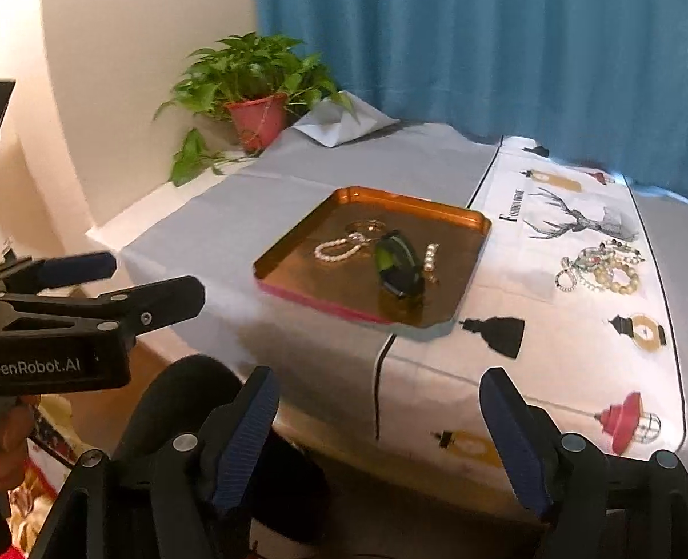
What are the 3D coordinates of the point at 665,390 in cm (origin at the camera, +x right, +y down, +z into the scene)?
(32.0, 11.5, 23.0)

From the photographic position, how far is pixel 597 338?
0.300 m

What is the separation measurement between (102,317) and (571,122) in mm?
808

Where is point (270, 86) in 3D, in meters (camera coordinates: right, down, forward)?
(-0.181, -0.449, 0.724)

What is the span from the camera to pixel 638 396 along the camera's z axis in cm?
23.5

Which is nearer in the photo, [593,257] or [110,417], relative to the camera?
[593,257]

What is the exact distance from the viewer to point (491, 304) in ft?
1.179

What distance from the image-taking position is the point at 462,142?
76.5 centimetres

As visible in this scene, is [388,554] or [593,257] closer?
[593,257]

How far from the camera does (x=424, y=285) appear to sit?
373 millimetres

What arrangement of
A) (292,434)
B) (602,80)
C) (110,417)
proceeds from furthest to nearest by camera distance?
1. (110,417)
2. (292,434)
3. (602,80)

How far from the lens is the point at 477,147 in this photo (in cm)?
74.4

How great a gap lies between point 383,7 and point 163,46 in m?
0.529

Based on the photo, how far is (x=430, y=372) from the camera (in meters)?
0.306

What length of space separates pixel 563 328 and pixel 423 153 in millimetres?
521

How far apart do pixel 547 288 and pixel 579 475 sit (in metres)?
0.364

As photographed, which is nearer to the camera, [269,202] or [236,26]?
[269,202]

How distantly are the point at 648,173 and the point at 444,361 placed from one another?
66.5cm

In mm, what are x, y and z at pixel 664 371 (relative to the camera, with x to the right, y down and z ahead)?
(333, 100, 246)

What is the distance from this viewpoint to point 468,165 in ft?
2.163

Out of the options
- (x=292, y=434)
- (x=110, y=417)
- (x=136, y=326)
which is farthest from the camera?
(x=110, y=417)

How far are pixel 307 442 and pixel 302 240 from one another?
48.1cm

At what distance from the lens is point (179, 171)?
742 millimetres
